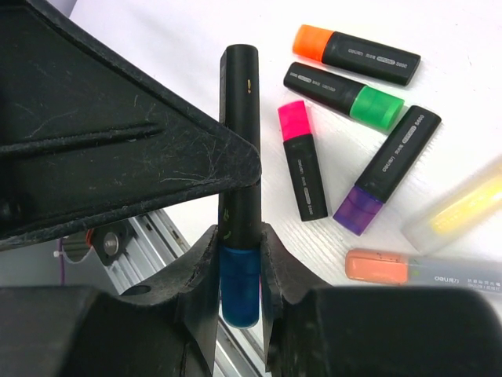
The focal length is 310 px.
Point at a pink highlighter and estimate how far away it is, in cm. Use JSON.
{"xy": [295, 126], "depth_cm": 26.9}
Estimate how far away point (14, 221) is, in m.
0.08
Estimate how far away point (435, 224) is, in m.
0.21
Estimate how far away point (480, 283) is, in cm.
19.9
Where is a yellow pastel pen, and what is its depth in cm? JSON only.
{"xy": [476, 199], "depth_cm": 20.1}
